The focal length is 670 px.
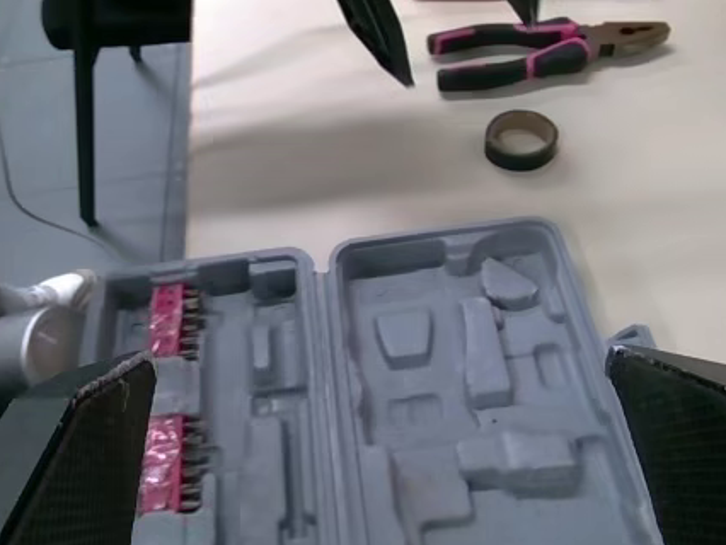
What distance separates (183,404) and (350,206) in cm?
15.6

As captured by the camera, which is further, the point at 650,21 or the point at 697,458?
the point at 650,21

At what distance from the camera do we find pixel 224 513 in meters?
0.280

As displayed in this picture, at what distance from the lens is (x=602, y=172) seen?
0.403 meters

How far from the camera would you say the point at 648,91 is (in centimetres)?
44.3

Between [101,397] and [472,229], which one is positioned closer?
[101,397]

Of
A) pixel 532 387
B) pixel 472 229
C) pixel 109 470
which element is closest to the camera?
pixel 109 470

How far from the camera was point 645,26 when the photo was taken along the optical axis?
0.458 metres

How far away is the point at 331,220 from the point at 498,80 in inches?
5.89

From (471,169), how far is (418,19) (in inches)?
6.07

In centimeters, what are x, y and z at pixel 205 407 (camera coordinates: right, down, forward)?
(-7.6, 6.5, 31.4)

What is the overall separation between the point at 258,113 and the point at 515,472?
29.0cm

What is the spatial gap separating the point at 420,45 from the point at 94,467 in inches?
17.91

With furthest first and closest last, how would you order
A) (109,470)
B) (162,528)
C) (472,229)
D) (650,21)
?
(650,21)
(472,229)
(162,528)
(109,470)

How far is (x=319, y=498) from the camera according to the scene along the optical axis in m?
0.271

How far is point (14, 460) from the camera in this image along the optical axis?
6.2 centimetres

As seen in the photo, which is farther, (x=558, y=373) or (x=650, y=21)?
(x=650, y=21)

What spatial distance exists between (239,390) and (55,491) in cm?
26.2

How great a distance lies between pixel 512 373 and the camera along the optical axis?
1.038ft

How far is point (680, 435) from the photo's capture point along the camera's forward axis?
0.274 feet

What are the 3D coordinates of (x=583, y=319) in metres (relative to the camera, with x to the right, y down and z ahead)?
(0.106, 0.023, 0.325)

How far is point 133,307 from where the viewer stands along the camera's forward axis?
35.8 cm

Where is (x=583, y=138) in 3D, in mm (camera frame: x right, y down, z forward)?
(135, -81, 420)
